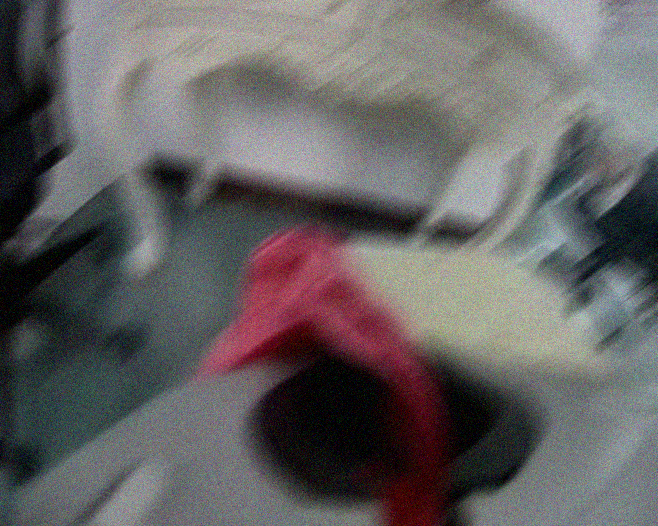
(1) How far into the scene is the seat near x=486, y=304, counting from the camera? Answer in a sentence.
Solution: As far as I can tell, the seat near x=486, y=304 is 17.4cm from the camera.
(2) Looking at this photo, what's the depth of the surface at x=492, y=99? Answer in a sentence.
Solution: The distance between the lens and the surface at x=492, y=99 is 25.7cm.
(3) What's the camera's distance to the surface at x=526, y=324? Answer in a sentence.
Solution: The depth of the surface at x=526, y=324 is 16.0cm.
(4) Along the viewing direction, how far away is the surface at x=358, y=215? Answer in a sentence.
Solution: From the viewpoint of this photo, the surface at x=358, y=215 is 98.1cm away.
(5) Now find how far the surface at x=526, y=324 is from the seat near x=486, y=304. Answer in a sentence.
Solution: From the seat near x=486, y=304 to the surface at x=526, y=324 it is 4.7cm.
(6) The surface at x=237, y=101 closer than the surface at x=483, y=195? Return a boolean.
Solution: True
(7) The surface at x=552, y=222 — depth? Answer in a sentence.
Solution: The surface at x=552, y=222 sits 163.6cm from the camera.
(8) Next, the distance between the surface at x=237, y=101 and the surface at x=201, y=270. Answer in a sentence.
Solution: The surface at x=201, y=270 lies at a distance from the surface at x=237, y=101 of about 59.5cm.
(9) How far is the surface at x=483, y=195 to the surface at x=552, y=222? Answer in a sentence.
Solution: The real-world distance between the surface at x=483, y=195 and the surface at x=552, y=222 is approximately 181.4cm.
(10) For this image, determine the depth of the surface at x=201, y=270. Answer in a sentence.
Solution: Looking through the camera, the surface at x=201, y=270 is about 70.9cm away.
